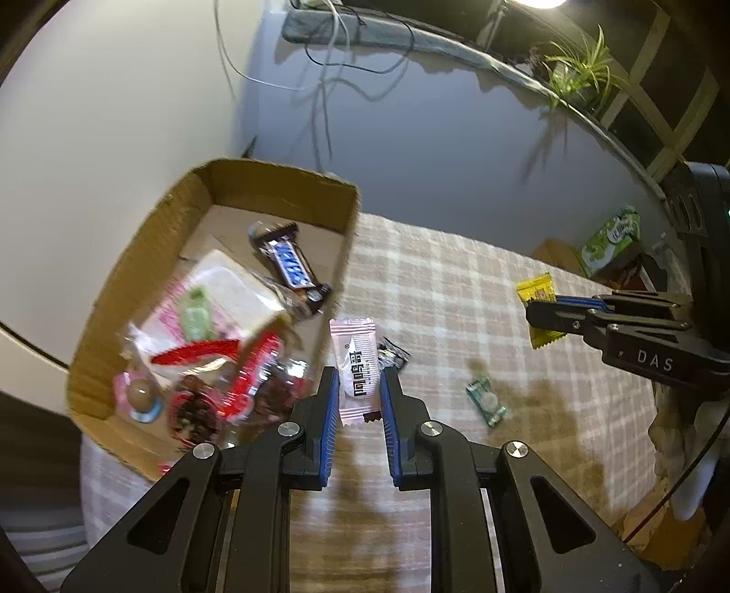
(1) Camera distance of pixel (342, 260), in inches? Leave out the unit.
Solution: 9.6
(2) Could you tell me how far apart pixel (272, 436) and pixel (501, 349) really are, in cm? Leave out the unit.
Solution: 25.3
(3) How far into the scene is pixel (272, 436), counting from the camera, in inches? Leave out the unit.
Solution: 2.9
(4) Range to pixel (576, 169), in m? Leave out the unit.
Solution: 0.547
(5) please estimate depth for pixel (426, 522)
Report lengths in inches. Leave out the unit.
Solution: 6.6
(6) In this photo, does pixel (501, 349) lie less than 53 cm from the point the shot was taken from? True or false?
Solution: True
